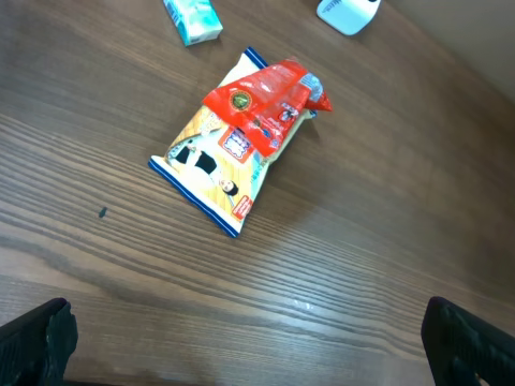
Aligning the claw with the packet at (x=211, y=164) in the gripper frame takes 4 centimeters left and 8 centimeters down.
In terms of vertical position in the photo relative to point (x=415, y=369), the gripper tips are further up.
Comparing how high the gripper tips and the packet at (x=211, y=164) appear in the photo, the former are lower.
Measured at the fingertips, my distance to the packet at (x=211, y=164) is 33 centimeters.
